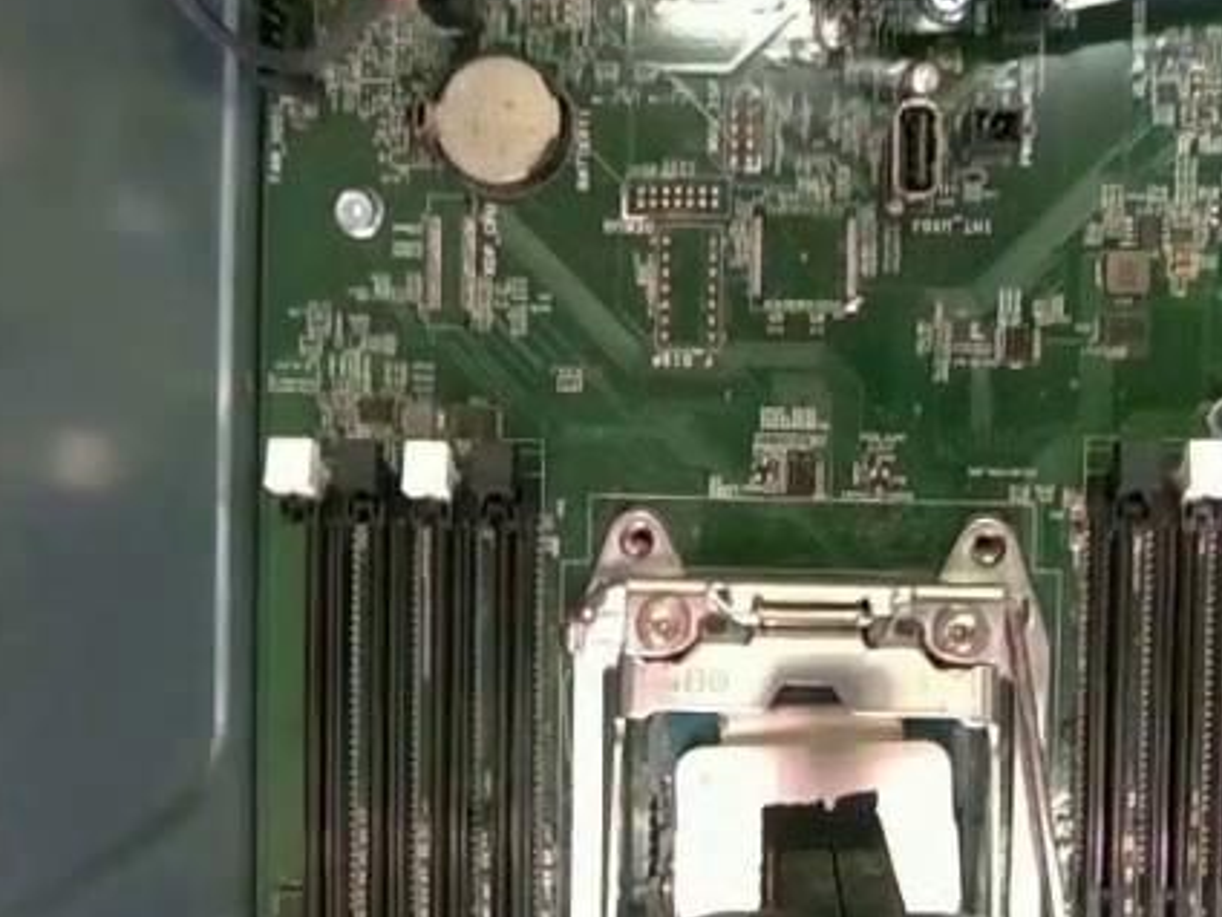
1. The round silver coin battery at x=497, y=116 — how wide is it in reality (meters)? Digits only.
0.021
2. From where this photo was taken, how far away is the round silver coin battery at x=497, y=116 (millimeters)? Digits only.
178
